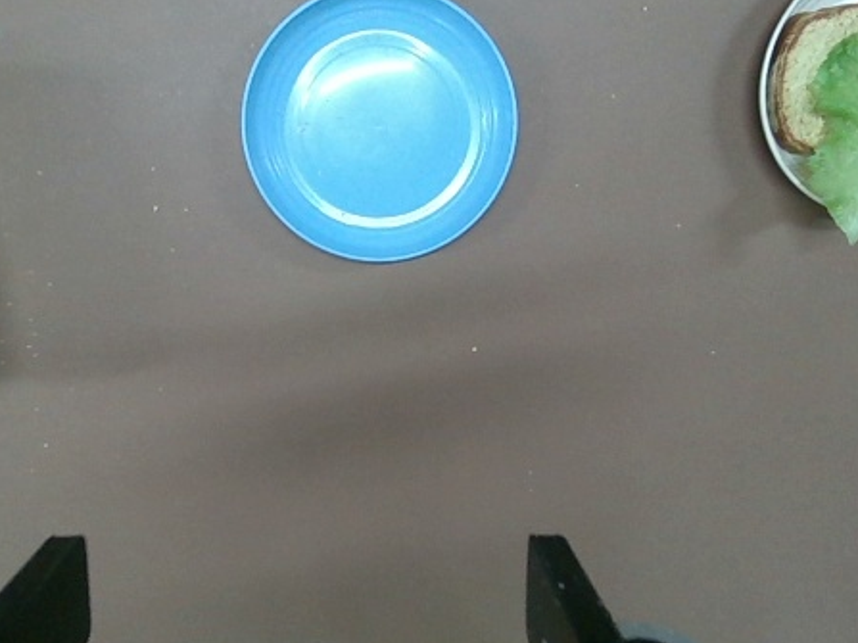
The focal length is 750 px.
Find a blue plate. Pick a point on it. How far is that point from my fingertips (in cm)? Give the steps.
Where the fingertips would meet: at (310, 550), depth ≈ 16.4 cm
Blue plate: at (379, 131), depth ≈ 55.5 cm
Ahead = object depth − fingertip depth = 55.5 − 16.4 = 39.1 cm
Right of the fingertips ≈ 2.6 cm
Down from the fingertips ≈ -16.5 cm
Total distance = √(ahead² + right² + down²) = √(39.1² + 2.6² + (-16.5)²) = 42.5 cm
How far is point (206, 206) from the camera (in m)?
0.570
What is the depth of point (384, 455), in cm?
60.6
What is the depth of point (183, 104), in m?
0.556
